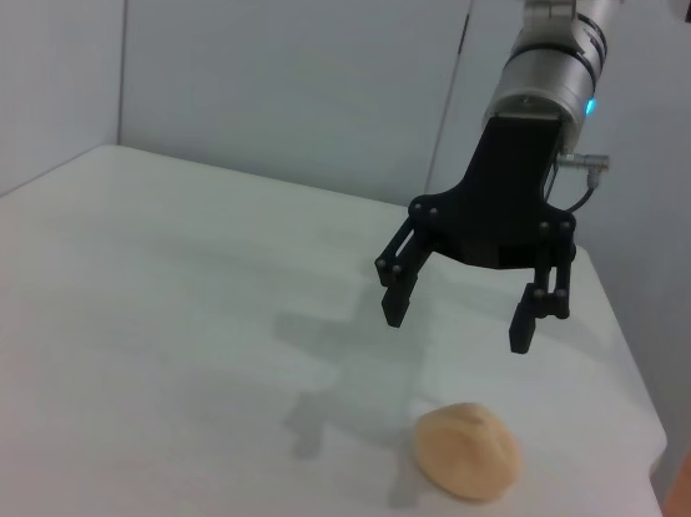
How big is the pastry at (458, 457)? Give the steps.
Real size: about 5.3 cm
Edges: (432, 482), (500, 420)
Apparent size = sqrt((500 - 432)^2 + (482 - 420)^2) = 92 px
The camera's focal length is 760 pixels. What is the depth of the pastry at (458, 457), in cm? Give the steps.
Distance = focal length * real size / apparent size = 760 * 5.3 / 92 = 43.8 cm
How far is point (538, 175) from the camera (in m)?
0.401
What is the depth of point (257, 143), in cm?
92.0
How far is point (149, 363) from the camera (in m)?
0.508
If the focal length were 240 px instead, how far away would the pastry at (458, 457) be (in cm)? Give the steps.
Distance = focal length * real size / apparent size = 240 * 5.3 / 92 = 13.8 cm
